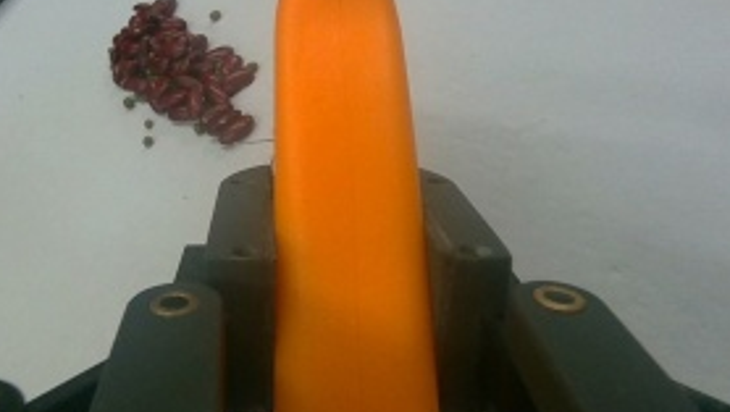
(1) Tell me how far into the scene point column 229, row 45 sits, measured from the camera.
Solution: About 258 millimetres.
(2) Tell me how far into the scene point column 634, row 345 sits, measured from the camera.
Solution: About 69 millimetres.
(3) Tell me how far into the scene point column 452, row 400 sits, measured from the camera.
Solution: About 85 millimetres.
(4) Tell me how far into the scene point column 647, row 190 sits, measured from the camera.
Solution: About 167 millimetres.
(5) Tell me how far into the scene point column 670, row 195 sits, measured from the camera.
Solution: About 164 millimetres.
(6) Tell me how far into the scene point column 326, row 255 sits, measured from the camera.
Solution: About 81 millimetres.
